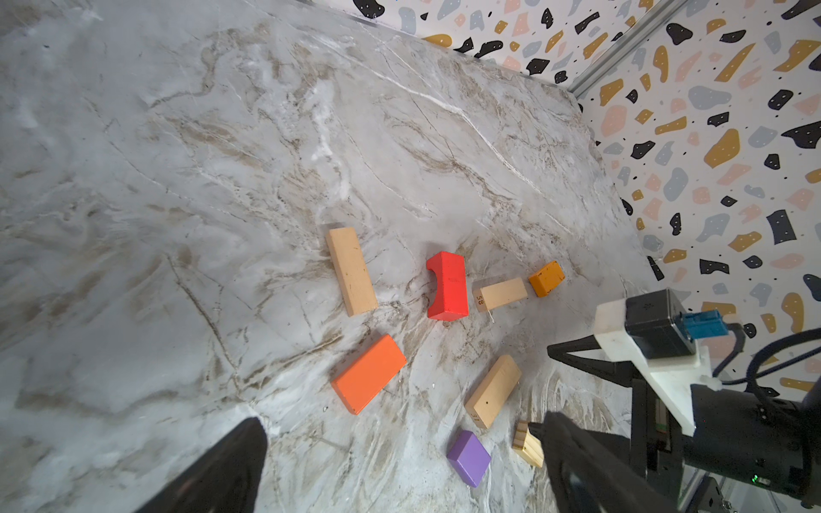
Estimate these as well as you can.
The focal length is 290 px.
- From the tips of the fingers, how far is it to the purple cube?
A. 8.0 inches
B. 22.2 inches
C. 4.8 inches
D. 13.3 inches
- A.
- From the tips of the fingers, how far is it to the orange block at (360, 381)?
A. 16.2 inches
B. 26.9 inches
C. 9.7 inches
D. 5.8 inches
- D.
- From the tips of the fingers, how far is it to the red block at (449, 308)?
A. 11.1 inches
B. 24.4 inches
C. 7.5 inches
D. 16.5 inches
- C.
